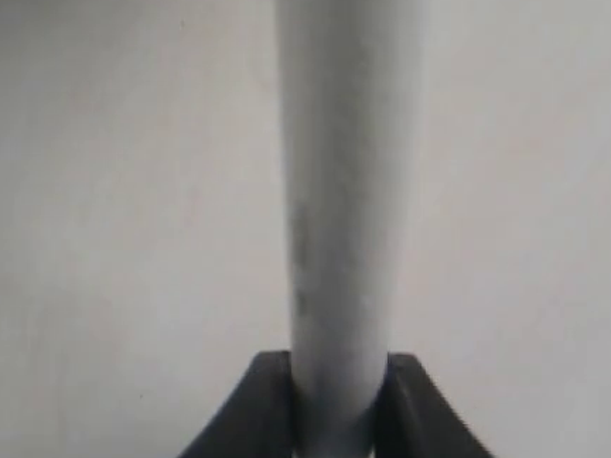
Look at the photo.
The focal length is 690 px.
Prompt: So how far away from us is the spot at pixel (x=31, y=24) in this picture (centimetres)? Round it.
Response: 13 centimetres

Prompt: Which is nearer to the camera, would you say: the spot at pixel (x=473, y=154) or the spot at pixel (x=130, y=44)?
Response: the spot at pixel (x=130, y=44)

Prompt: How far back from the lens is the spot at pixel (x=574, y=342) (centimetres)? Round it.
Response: 19 centimetres

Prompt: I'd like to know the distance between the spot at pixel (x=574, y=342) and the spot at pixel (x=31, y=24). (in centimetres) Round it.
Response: 15 centimetres

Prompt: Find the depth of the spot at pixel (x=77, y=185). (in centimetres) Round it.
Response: 14 centimetres

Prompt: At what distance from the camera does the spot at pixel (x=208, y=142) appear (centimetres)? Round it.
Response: 15 centimetres

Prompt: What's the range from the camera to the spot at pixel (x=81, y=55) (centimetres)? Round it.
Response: 14 centimetres

